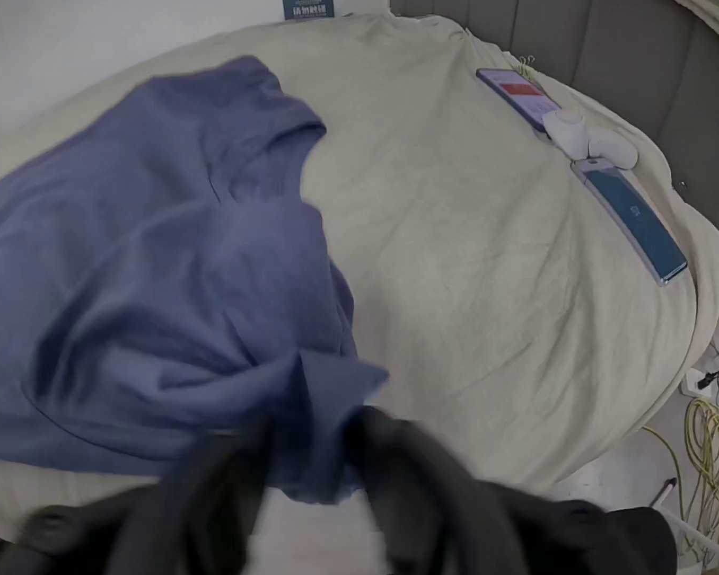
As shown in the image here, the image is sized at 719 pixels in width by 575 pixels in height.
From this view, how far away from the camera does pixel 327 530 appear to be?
0.365 feet

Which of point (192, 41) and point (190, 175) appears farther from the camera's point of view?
point (192, 41)

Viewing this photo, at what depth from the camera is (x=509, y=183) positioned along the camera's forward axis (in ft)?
0.729

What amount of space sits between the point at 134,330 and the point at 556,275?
257mm

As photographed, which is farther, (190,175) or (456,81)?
(456,81)

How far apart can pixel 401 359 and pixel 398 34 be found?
659mm

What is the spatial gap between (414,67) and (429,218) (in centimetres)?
30.7

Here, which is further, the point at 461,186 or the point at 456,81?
the point at 456,81

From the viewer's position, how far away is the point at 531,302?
167mm

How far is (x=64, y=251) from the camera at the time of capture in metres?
0.169

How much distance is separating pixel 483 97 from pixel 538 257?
25.6cm

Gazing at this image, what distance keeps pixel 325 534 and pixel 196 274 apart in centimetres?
14.8

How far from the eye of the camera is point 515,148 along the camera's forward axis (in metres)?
0.253

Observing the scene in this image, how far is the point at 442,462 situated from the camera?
6.8 cm

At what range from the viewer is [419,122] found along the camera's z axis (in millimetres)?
264

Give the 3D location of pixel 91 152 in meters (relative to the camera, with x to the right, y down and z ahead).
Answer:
(-0.329, -0.171, 0.246)

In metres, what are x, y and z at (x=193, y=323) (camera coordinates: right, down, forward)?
(-0.081, 0.018, 0.131)

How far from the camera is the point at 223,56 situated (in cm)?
44.0

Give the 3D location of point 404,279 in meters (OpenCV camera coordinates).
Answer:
(0.026, -0.005, 0.172)

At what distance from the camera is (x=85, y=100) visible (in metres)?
0.418

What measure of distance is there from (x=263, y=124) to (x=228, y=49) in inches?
19.07

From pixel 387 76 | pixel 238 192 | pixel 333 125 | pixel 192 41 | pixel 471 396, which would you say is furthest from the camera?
pixel 192 41

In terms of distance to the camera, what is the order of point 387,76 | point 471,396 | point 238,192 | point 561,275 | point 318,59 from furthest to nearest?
point 318,59
point 387,76
point 238,192
point 561,275
point 471,396
